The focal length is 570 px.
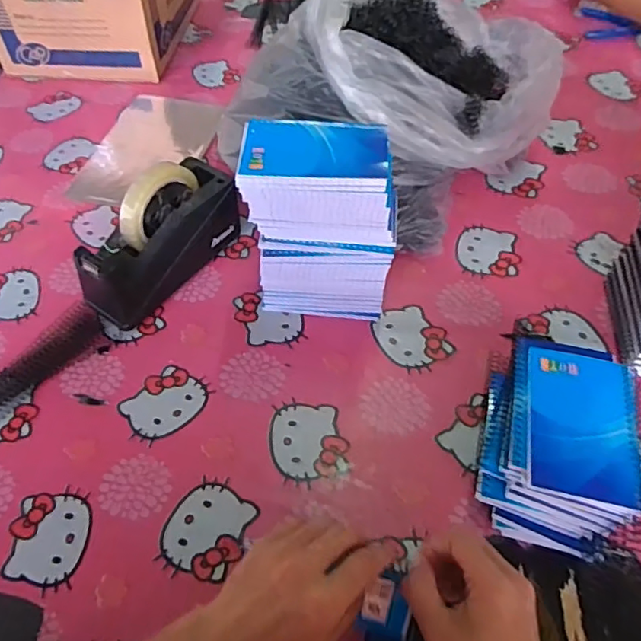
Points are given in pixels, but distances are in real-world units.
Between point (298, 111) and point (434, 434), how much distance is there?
378 mm

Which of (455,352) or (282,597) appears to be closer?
(282,597)

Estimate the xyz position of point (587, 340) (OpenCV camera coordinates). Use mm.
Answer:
(284, 22, 651)

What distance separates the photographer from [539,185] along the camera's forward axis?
0.813 m

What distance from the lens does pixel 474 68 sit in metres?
0.796

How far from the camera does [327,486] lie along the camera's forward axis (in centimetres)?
54.1

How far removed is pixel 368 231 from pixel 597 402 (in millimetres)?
250

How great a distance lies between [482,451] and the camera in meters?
0.524

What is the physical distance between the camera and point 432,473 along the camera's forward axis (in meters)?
0.552

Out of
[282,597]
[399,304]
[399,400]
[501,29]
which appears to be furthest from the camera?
[501,29]

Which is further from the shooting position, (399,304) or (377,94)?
(399,304)

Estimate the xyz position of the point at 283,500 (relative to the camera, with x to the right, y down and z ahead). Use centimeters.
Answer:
(-3.7, 16.8, 52.8)

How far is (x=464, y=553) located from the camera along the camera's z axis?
15.87 inches

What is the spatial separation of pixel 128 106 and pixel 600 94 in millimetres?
766

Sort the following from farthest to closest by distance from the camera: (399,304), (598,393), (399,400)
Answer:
(399,304) > (399,400) > (598,393)

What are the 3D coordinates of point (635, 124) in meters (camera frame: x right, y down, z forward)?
(0.459, -0.291, 0.900)

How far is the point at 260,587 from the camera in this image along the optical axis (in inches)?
14.44

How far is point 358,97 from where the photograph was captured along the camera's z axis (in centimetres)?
60.3

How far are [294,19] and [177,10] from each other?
47.3cm

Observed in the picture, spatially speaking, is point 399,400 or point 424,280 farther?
point 424,280

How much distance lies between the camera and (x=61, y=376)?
0.600 meters

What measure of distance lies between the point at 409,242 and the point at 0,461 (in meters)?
0.518

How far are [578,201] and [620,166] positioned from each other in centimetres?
10.3
